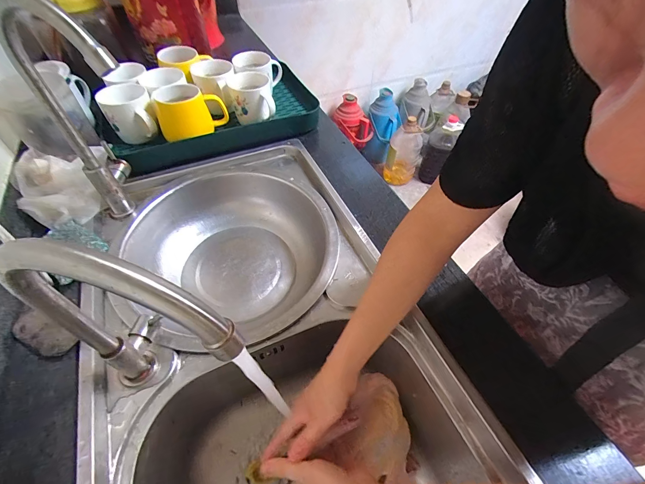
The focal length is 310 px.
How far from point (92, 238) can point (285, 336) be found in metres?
0.323

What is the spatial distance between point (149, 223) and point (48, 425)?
29.3 cm

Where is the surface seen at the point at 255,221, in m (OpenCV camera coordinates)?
(-0.133, -0.040, 0.613)

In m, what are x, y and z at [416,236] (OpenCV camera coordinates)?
(0.107, -0.006, 0.350)

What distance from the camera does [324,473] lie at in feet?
1.030

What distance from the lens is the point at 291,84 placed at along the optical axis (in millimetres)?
723

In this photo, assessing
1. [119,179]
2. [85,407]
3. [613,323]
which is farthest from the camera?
[119,179]

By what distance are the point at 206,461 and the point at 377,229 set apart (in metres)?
0.422

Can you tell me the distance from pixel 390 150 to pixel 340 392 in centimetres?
140.6

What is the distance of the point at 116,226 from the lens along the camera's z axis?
1.653 feet

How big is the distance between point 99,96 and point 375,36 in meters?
1.293

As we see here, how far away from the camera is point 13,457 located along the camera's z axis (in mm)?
304

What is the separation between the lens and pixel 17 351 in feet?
1.201

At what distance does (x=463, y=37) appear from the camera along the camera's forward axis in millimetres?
1567

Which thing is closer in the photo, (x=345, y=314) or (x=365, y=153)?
(x=345, y=314)

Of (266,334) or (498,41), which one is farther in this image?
(498,41)

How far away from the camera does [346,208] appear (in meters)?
0.511

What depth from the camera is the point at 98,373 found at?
1.150 ft

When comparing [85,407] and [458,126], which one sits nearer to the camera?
[85,407]

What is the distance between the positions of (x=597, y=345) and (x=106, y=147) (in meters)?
0.691

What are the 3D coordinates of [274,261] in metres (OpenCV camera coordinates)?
(-0.089, 0.036, 0.565)

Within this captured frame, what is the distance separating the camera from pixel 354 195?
1.786 ft

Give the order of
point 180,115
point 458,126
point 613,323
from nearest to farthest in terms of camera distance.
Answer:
point 613,323, point 180,115, point 458,126
